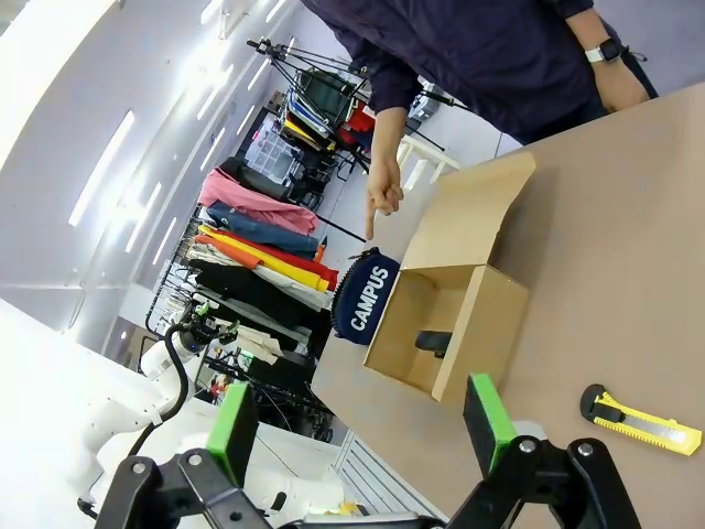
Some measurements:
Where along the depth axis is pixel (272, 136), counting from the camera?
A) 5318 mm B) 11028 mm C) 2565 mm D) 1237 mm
A)
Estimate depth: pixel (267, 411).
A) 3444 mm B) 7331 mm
A)
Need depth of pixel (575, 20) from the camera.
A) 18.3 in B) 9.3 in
A)
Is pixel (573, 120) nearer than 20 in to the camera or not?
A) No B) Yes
A)
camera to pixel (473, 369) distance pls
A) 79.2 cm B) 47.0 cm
B)
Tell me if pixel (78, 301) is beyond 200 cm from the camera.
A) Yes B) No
A)
